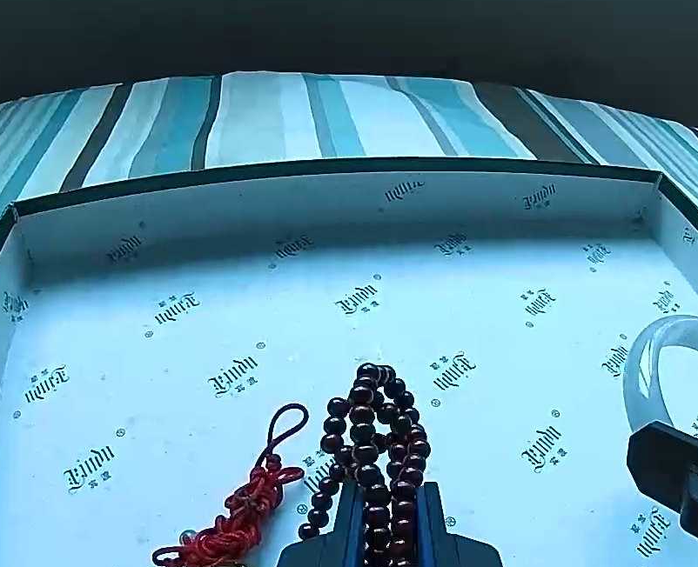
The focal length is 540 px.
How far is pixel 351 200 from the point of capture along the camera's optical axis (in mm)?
240

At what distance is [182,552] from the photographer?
125 millimetres

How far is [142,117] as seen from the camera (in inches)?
15.05

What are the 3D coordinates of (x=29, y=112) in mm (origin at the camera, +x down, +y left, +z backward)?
(-164, 285, -403)

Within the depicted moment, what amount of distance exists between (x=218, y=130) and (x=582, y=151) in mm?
275

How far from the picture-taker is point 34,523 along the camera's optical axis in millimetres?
134

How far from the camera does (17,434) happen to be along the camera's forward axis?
157 mm

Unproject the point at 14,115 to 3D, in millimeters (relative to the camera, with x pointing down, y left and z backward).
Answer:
(-164, 303, -403)

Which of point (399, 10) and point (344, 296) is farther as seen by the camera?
point (399, 10)

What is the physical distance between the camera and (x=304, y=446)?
164 millimetres

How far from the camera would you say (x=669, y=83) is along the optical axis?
72.0 centimetres

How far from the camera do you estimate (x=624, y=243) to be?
0.869 feet

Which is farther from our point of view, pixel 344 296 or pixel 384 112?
pixel 384 112

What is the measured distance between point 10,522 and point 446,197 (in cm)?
22.4

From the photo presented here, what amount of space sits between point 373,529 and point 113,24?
0.684 m

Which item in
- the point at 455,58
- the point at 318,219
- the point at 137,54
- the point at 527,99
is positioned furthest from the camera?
the point at 455,58

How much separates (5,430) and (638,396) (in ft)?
0.663

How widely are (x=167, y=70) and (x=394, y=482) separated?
26.14 inches

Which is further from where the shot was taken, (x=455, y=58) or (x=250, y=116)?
(x=455, y=58)

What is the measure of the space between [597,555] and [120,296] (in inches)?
7.98

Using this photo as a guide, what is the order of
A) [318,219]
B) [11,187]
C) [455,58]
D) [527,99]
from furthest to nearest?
[455,58] > [527,99] > [11,187] > [318,219]

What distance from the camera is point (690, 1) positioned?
2.035 ft

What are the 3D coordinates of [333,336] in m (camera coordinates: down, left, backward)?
(0.020, 0.006, -0.200)
